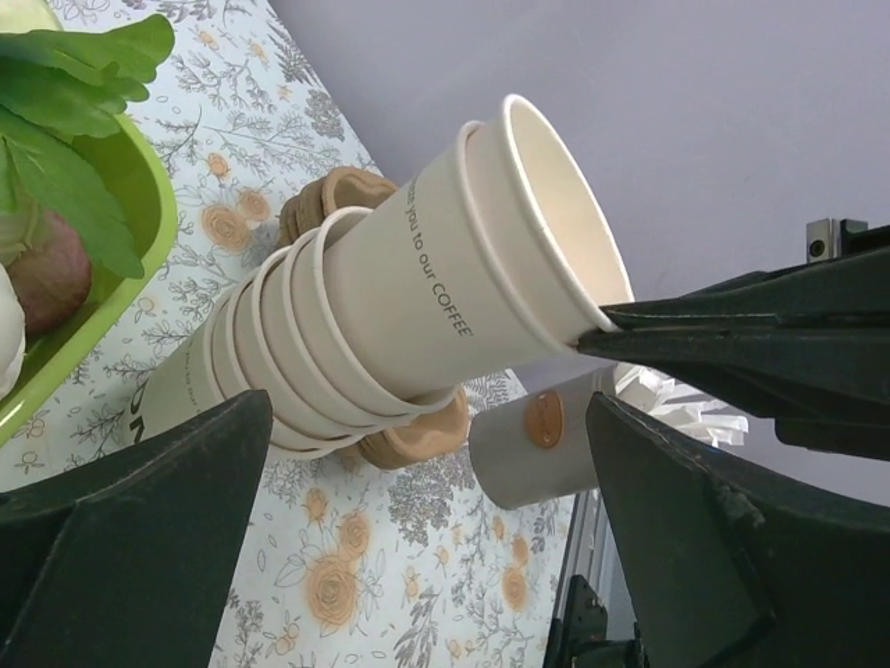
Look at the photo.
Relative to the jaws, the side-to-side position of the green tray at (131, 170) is 0.154 m to the left.
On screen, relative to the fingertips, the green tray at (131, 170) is higher.
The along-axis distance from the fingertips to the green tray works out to 0.159 m.
